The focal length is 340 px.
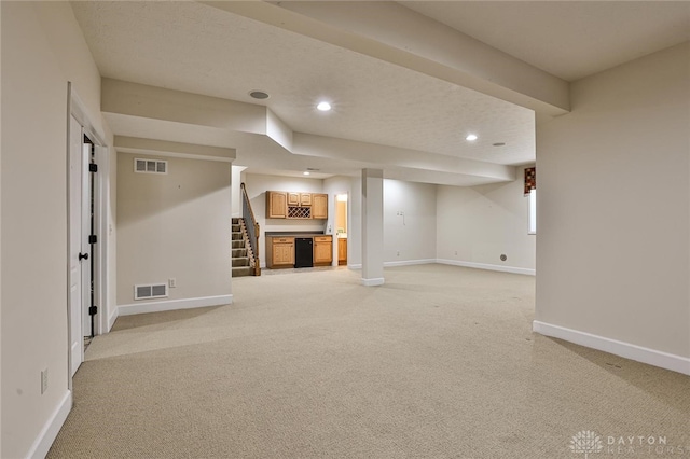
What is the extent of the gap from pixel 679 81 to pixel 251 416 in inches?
158

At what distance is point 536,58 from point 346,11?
1890mm

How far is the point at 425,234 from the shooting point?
10.1 metres

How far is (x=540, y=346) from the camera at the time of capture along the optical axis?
3277 millimetres

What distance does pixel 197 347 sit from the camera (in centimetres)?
328

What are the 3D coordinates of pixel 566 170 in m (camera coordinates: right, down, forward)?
(2.22, -0.59, 3.40)

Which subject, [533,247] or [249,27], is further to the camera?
[533,247]

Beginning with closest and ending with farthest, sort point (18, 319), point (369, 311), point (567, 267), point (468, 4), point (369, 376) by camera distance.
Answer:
1. point (18, 319)
2. point (468, 4)
3. point (369, 376)
4. point (567, 267)
5. point (369, 311)

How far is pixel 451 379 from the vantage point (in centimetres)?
258

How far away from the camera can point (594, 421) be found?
2020mm

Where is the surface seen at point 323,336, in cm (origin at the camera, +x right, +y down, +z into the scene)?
(-22, 113, 357)

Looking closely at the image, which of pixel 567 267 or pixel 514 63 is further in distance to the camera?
pixel 567 267

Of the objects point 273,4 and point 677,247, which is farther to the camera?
point 677,247

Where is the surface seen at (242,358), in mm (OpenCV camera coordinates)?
(-914, 1144, 3008)

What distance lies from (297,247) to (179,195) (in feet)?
15.6

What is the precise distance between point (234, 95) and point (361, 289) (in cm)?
390

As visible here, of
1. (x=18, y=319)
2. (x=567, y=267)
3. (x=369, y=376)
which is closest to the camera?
(x=18, y=319)

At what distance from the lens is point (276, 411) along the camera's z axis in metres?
2.15

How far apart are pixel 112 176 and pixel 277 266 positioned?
17.9 feet

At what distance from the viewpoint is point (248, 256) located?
8.11 m

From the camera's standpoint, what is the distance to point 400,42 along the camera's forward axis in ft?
7.04

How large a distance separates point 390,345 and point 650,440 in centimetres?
191

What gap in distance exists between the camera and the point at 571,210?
3.36 meters
